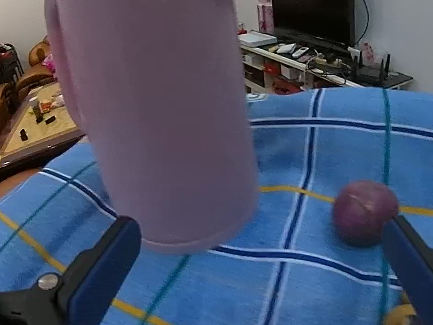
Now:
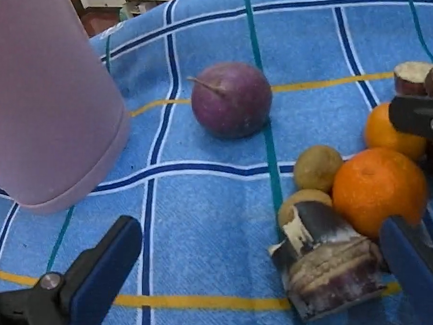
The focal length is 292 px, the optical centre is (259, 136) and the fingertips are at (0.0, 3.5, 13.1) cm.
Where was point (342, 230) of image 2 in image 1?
out of view
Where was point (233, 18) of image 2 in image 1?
[372, 131]
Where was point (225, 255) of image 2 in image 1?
out of view
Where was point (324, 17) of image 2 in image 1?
out of view
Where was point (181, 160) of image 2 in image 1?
[313, 253]
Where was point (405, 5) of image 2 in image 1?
out of view
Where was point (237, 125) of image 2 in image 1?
[366, 236]
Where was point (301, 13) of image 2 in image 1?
[429, 142]
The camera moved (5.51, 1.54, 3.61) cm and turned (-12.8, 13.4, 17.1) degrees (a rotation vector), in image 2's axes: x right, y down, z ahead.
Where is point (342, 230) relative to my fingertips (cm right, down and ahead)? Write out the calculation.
Match in image 1: out of view, so can't triangulate
Depth ≈ 10.6 cm
Right of the camera ≈ 3.2 cm
Down from the camera ≈ 3.7 cm
Offset = (right, down, depth) - fingertips = (3.2, 3.7, 10.6) - (0.0, 3.5, 13.1) = (3.2, 0.2, -2.5) cm
Between the fingers? maybe
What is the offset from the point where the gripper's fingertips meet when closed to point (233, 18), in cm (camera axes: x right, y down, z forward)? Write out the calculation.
Match in image 1: (372, 131)
Lens distortion: too large to triangulate
Depth ≈ 24.2 cm
Right of the camera ≈ -2.3 cm
Down from the camera ≈ -10.4 cm
Offset = (right, down, depth) - fingertips = (-2.3, -10.4, 24.2) - (0.0, 3.5, 13.1) = (-2.3, -13.9, 11.1) cm
Between the fingers? no
